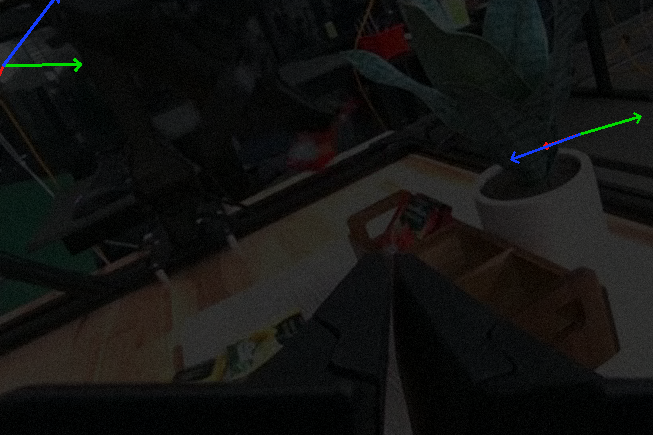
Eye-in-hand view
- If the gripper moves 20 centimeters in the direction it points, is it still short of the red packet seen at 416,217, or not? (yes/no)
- Yes.
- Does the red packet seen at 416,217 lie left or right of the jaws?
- Right.
